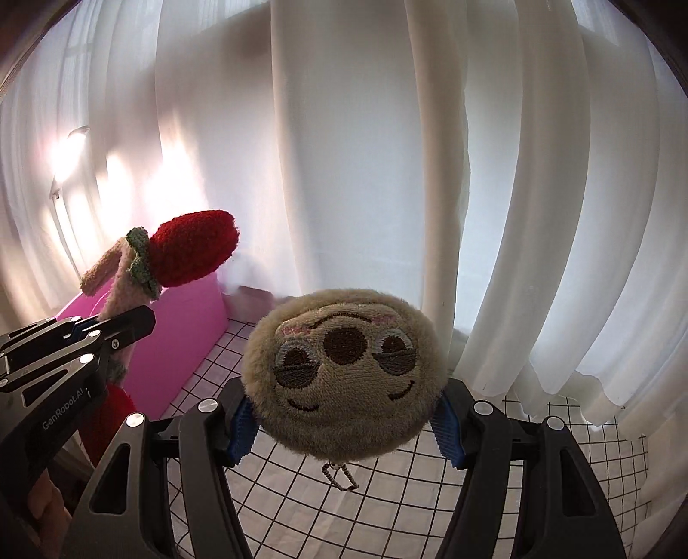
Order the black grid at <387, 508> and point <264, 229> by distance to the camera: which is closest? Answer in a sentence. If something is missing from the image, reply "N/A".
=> The black grid at <387, 508> is in front.
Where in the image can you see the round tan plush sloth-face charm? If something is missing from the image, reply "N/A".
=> <344, 374>
